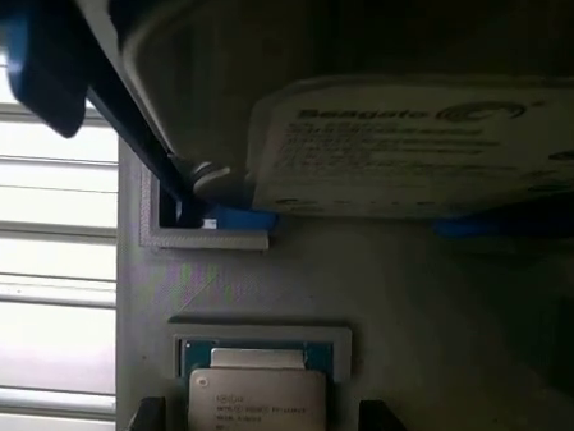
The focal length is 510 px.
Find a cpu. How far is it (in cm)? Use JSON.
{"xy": [257, 404], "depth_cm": 15.2}
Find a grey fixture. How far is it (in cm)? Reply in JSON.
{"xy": [451, 328], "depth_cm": 16.3}
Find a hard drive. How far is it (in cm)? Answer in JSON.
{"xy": [426, 134], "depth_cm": 5.8}
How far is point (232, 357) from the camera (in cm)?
15.5
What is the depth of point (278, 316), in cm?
16.4
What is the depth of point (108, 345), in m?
0.175
